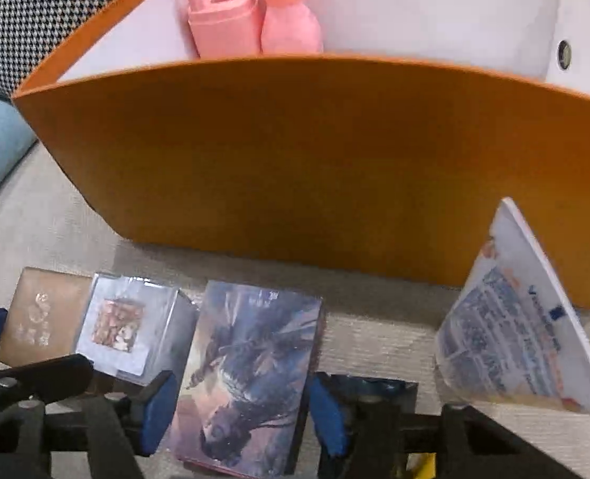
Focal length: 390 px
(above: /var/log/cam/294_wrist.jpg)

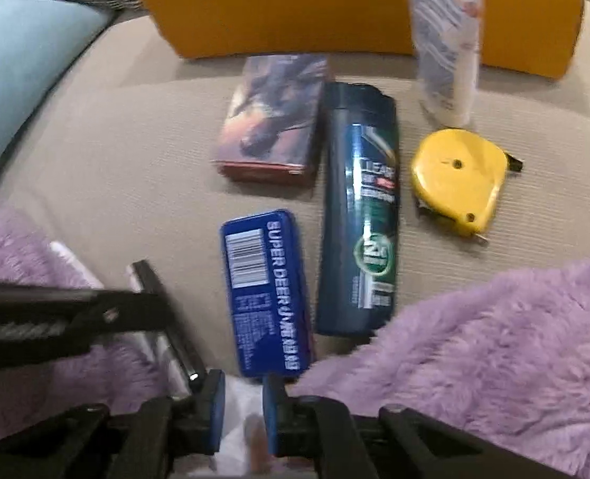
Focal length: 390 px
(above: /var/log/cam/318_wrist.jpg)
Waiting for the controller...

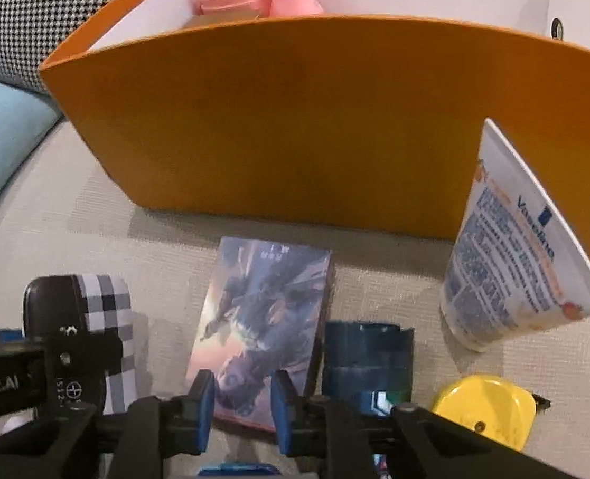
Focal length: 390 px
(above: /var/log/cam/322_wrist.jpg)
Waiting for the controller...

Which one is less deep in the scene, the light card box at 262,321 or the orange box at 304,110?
The orange box.
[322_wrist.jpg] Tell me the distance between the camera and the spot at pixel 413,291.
Roughly 19.7 centimeters.
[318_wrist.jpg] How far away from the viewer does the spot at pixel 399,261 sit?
Roughly 19.3 centimeters.
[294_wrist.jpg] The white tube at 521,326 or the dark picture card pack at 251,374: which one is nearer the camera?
The white tube.
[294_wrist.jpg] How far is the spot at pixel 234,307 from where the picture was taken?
Roughly 17.6 centimeters.
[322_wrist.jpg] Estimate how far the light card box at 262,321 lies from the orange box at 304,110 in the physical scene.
Roughly 9.4 centimeters.
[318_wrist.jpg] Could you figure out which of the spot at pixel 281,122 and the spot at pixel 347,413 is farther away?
The spot at pixel 281,122.
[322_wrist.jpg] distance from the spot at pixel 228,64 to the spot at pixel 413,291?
Roughly 14.0 centimeters.
